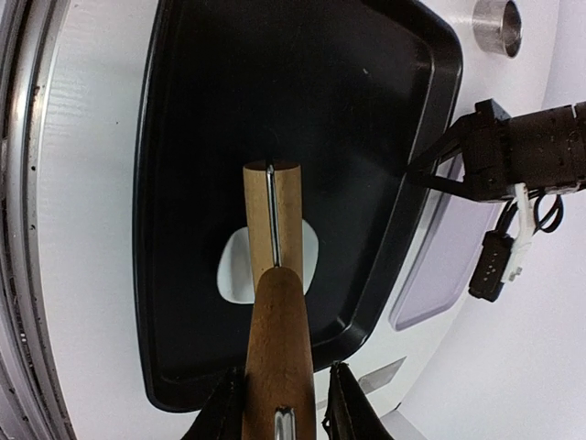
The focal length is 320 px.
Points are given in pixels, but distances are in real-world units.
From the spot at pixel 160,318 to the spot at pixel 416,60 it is 28.4 cm.
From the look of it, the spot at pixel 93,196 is 14.6 cm from the camera.
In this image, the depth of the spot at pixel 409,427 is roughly 67.7 cm.
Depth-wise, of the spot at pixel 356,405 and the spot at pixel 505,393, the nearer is the spot at pixel 356,405.
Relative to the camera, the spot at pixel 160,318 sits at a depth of 20.0 cm.
